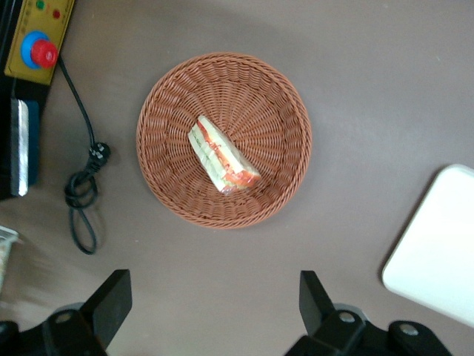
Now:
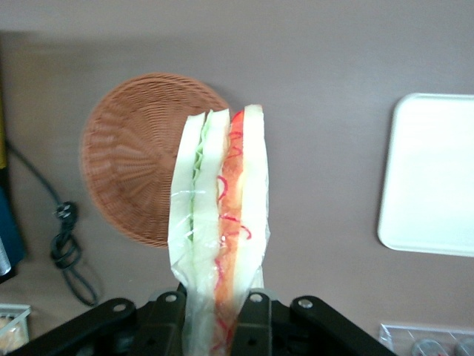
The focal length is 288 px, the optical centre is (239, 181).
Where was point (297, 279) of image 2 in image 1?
[296, 288]
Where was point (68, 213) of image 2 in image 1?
[101, 155]
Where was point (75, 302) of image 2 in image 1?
[71, 243]
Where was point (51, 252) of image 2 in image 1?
[66, 187]
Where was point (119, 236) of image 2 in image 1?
[143, 195]
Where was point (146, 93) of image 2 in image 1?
[231, 71]
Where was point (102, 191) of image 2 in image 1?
[149, 147]
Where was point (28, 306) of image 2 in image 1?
[15, 233]
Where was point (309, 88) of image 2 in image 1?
[375, 125]
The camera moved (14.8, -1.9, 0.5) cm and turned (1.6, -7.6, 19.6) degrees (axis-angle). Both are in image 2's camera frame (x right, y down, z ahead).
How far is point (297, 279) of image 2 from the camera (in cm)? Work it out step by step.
Same point in image 1: (296, 288)
Lens distortion: small
Corrected for the turn = (296, 288) rotated by (-1.6, 7.6, -19.6) degrees = (374, 269)
Disparity in x = 374 - 297 = 77 px
Pixels from centre = 374 - 239 = 135 px
Depth = (focal length · move right - pixels from centre · move ahead) / disparity = (288 · 14.8 - 135 · 0.5) / 77 = (4262.4 - 67.5) / 77 = 4194.9 / 77 = 54.5 cm
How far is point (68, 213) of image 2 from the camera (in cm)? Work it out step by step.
Same point in image 1: (101, 155)
Lens distortion: small
Corrected for the turn = (101, 155) rotated by (-1.6, 7.6, -19.6) degrees = (145, 203)
Disparity in x = 145 - 68 = 77 px
Pixels from centre = 145 - 239 = -94 px
Depth = (focal length · move right - pixels from centre · move ahead) / disparity = (288 · 14.8 - (-94) · 0.5) / 77 = (4262.4 - (-47)) / 77 = 4309.4 / 77 = 56.0 cm
